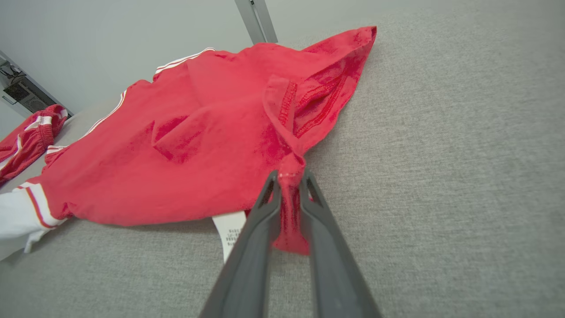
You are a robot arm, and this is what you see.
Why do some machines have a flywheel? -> A flywheel stores rotational energy and helps keep the machine's speed steady.
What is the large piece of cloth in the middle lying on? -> It is lying on a grey, fabric-like surface.
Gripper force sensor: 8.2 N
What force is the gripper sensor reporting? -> The gripper sensor is reporting 8.2 N.
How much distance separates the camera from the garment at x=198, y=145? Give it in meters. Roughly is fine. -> 0.18
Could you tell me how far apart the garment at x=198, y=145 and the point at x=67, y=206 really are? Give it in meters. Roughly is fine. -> 0.16
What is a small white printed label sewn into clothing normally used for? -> It usually gives information such as washing instructions, fabric content or size.
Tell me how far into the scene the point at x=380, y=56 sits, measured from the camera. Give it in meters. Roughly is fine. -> 0.22
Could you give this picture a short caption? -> Gripper holding red fabric
